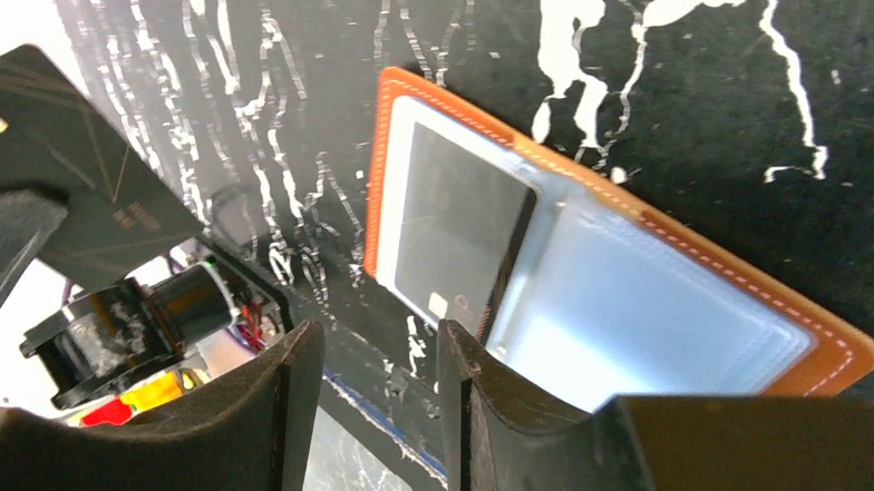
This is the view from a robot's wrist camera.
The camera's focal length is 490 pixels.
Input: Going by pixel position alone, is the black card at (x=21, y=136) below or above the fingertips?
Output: Above.
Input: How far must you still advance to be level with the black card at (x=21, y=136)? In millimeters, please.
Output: 42 millimeters.
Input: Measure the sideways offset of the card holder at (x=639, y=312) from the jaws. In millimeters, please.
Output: Right by 75 millimeters.
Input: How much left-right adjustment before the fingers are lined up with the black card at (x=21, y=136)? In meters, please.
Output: Left by 0.105 meters.
